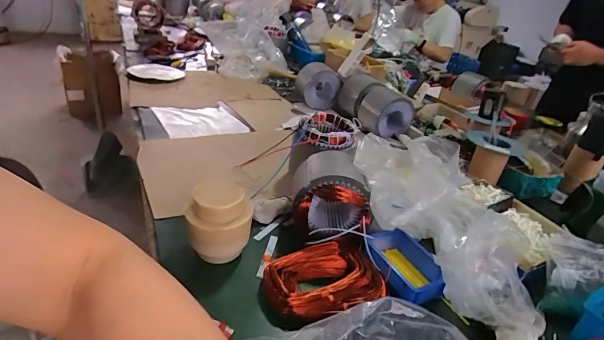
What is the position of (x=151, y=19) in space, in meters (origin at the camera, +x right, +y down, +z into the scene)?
(-0.930, -0.927, 2.290)

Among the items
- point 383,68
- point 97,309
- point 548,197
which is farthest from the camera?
point 383,68

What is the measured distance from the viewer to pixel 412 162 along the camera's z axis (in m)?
0.772

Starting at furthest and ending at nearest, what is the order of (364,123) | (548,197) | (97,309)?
(364,123)
(548,197)
(97,309)

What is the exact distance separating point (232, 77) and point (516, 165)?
3.910ft

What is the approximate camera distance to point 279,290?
0.589 metres

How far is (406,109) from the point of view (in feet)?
4.234

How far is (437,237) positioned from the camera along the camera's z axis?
75.8 cm

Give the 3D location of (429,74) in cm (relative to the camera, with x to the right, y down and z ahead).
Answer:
(72.3, -54.1, 210.8)

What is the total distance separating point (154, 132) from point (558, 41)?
5.969 ft

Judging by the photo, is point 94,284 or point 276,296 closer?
point 94,284

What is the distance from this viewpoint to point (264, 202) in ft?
2.550

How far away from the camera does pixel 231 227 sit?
2.020 feet

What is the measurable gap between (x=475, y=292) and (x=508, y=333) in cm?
8.4

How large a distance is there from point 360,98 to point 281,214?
765 mm

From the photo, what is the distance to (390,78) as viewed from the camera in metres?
1.796

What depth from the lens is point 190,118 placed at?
124.2cm

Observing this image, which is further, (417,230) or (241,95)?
(241,95)

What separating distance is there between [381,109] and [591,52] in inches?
37.92

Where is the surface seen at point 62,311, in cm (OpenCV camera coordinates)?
(-14.1, 8.3, 21.9)

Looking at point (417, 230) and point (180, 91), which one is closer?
point (417, 230)

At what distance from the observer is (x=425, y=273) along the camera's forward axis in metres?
0.704

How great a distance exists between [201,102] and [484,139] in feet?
3.341
